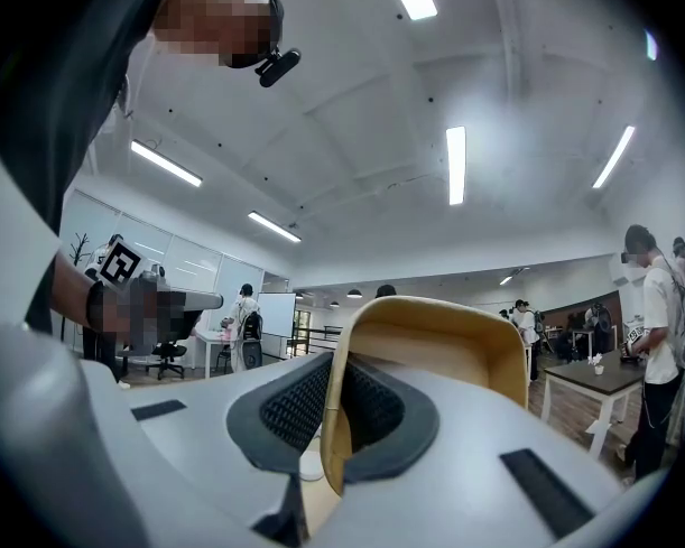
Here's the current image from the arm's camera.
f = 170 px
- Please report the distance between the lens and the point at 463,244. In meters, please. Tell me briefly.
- Close to 3.06 m.
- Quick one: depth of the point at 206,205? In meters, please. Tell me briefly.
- About 3.13 m.
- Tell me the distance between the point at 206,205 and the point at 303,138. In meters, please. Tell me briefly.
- roughly 2.70 m
